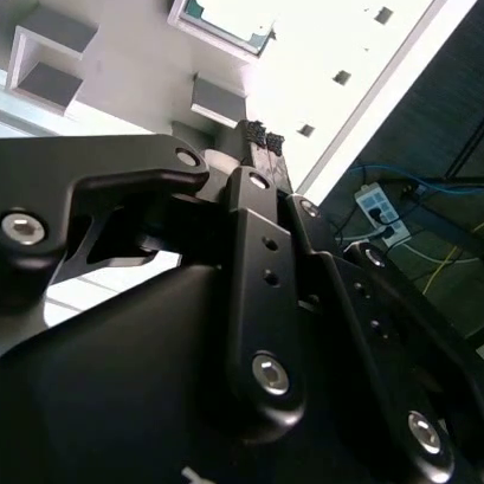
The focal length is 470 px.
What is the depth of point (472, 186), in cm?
115.3
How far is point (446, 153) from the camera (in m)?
1.220
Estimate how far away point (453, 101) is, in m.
1.133
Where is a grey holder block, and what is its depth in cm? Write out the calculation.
Location: (46, 30)
Endpoints: (32, 98), (64, 16)
Size in the image = √((64 − 32)² + (98 − 16)²) = 88 px
Physical size ≈ 4.8 cm
Distance = focal length × physical size ÷ size in the image = 470 × 4.8 ÷ 88 = 25.6 cm
